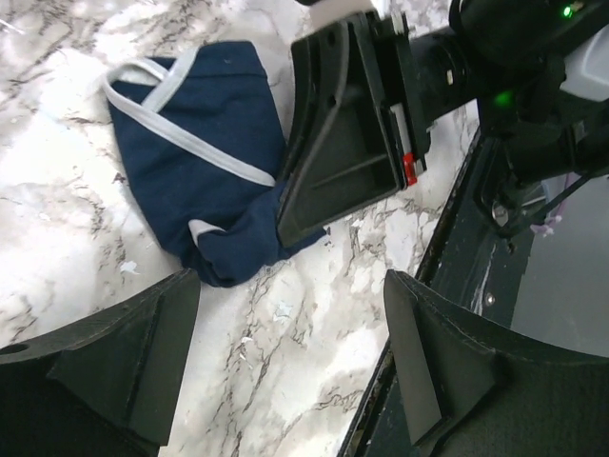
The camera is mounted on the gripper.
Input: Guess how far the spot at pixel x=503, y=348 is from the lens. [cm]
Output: That's 7 centimeters.
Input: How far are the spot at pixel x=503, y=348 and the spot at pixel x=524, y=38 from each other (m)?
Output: 0.21 meters
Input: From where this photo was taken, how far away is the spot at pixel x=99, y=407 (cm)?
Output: The depth is 8 centimeters.
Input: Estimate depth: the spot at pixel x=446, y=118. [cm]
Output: It's 39 centimeters away.
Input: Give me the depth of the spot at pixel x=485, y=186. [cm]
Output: It's 40 centimeters away.
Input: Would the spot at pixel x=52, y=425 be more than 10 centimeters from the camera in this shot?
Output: no
